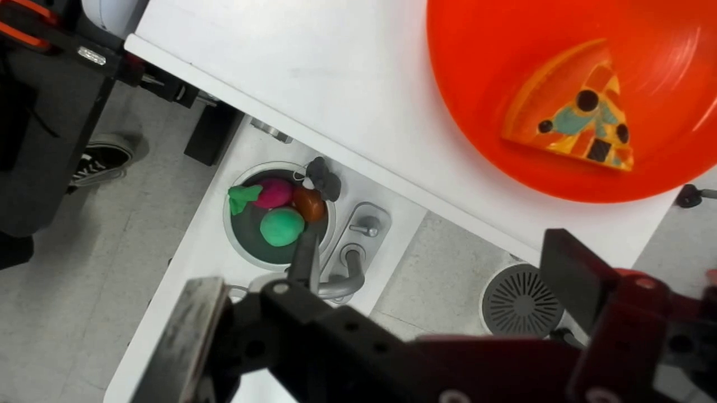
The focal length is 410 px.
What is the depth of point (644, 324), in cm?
9.1
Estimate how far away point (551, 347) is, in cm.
9.3
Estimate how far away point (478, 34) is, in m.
0.214
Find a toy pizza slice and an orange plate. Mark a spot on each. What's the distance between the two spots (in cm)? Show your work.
Toy pizza slice: at (566, 121), depth ≈ 20.5 cm
Orange plate: at (494, 38), depth ≈ 21.5 cm
Offset across the image ≈ 5.6 cm
Depth offset = 21.5 - 20.5 = 1.0 cm
Straight-line distance = √(offset across the image² + depth offset²) = √(5.6² + 1.0²) = 5.7 cm
